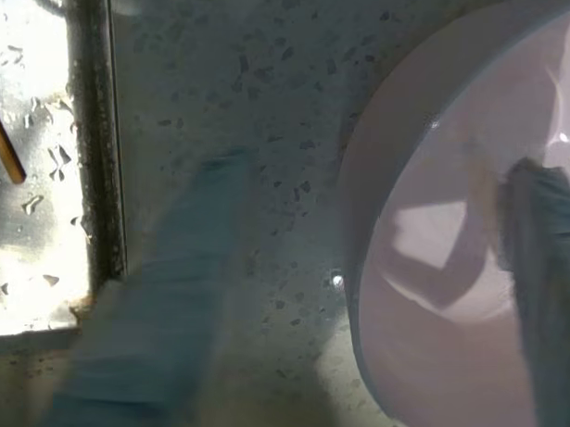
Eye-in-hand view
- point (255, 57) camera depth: 14cm
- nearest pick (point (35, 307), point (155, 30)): point (155, 30)
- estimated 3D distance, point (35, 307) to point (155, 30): 29cm
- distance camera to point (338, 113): 15cm
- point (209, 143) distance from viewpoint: 15cm
